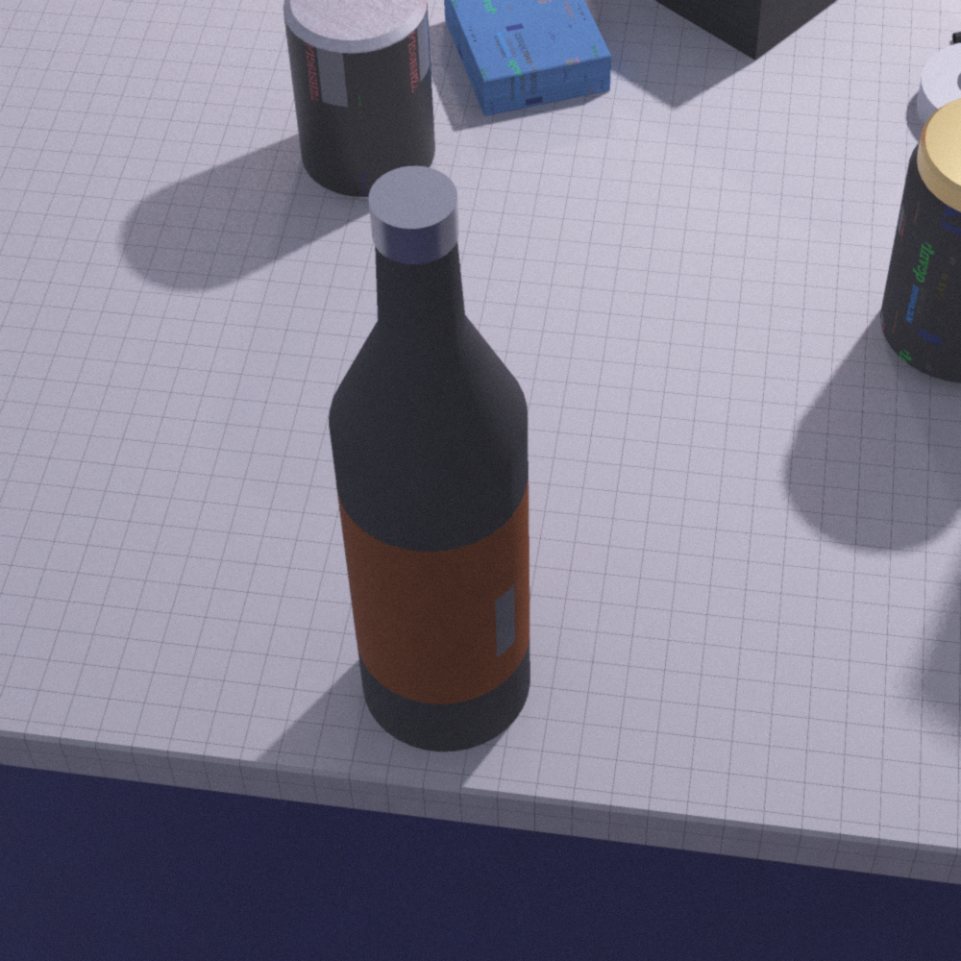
What's the camera depth reading for point 557,925?
A. 89.6 centimetres
B. 179.5 centimetres
C. 44.8 centimetres
B

Which is nearer to us in this shot, the can at 360,88 or the bottle at 432,488?
A. the bottle
B. the can
A

What is the depth value of point 744,365?
A. 104.3 centimetres
B. 220.7 centimetres
A

i need the depth for point 910,292
A. 65.2 centimetres
B. 100.1 centimetres
C. 153.6 centimetres
D. 235.8 centimetres
B

In this photo, does point 74,828 lie less than 410 centimetres from the point the shot was taken from?
A. Yes
B. No
A

